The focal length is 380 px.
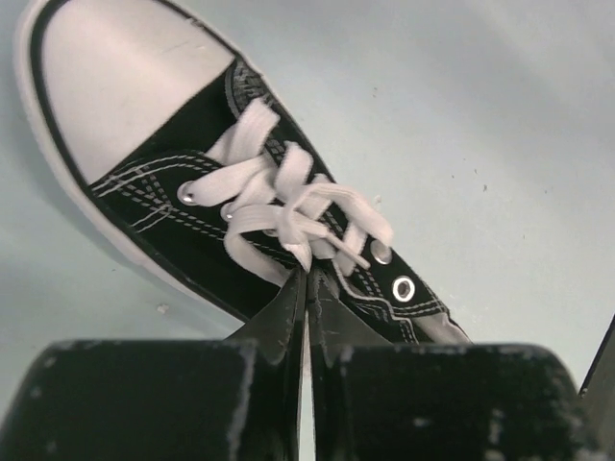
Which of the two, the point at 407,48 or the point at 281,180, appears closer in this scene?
the point at 281,180

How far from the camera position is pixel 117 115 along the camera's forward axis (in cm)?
12.2

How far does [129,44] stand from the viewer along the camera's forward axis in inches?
4.77

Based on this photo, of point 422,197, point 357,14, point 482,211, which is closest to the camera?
point 357,14

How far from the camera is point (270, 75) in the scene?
183mm

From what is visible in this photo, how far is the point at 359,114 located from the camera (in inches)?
8.04

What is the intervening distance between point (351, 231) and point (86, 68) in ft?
0.333

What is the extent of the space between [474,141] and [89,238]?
0.728 ft

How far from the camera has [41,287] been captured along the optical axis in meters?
0.152

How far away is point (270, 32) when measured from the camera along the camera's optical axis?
0.596 ft

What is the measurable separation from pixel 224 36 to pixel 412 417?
0.185 metres

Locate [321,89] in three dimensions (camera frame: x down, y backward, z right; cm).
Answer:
(-7.5, -19.4, 0.5)

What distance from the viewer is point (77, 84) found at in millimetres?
118

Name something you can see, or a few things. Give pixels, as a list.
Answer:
- long white laces (289, 206)

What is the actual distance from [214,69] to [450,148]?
6.12 inches

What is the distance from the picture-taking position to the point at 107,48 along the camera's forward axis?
0.119 m

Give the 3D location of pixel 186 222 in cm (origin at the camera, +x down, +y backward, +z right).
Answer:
(-0.4, -13.9, -4.6)

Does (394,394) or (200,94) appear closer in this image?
(394,394)
